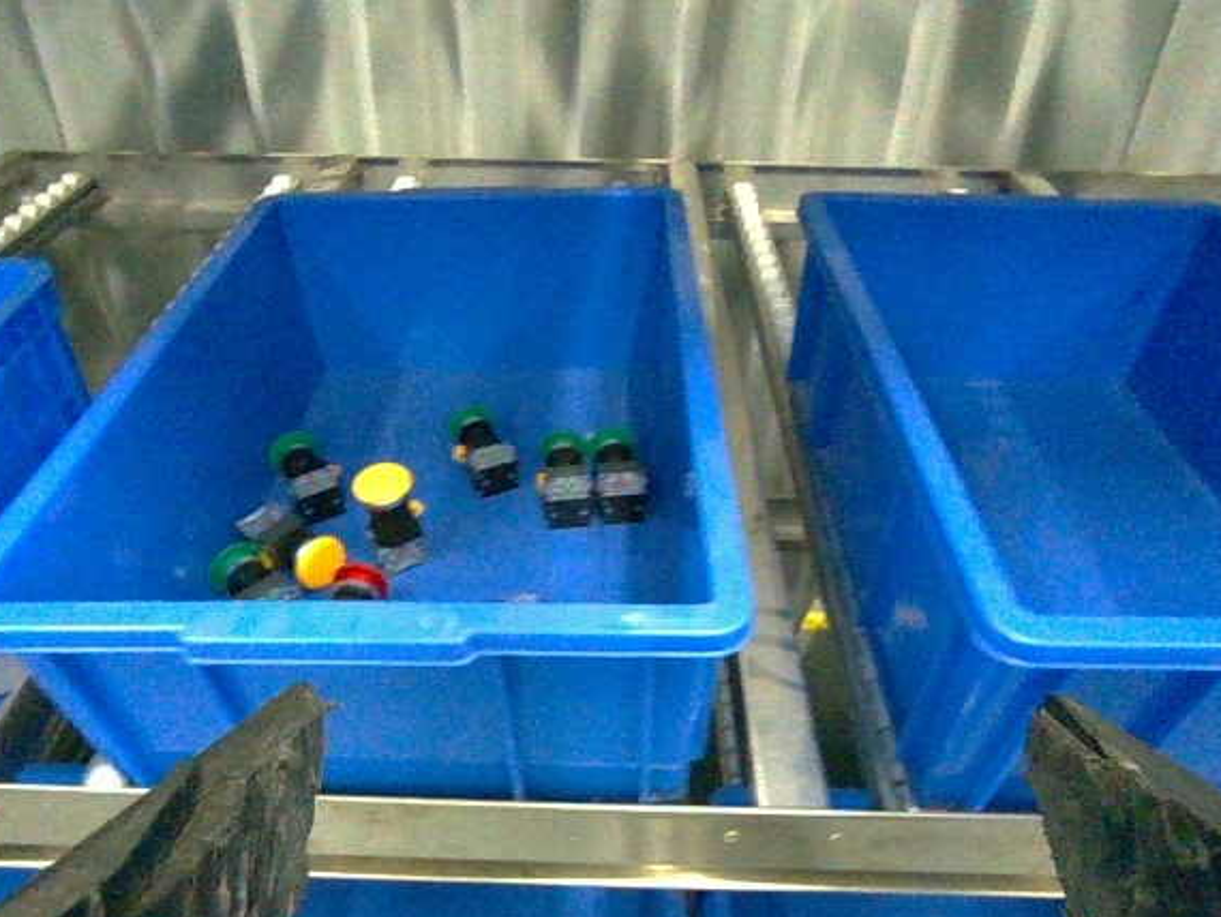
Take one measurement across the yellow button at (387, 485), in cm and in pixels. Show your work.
True size: about 4.3 cm
Edge pixels: (352, 485), (412, 485)
Size in pixels = 412 - 352 = 60 px
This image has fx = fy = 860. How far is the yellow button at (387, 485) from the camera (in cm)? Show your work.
Depth = focal length * true size / size in pixels = 860 * 4.3 / 60 = 61.6 cm
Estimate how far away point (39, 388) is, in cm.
61.2
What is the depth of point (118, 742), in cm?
43.9
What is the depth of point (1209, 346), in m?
0.719
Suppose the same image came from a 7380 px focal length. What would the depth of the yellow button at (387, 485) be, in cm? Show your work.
Depth = focal length * true size / size in pixels = 7380 * 4.3 / 60 = 528.9 cm
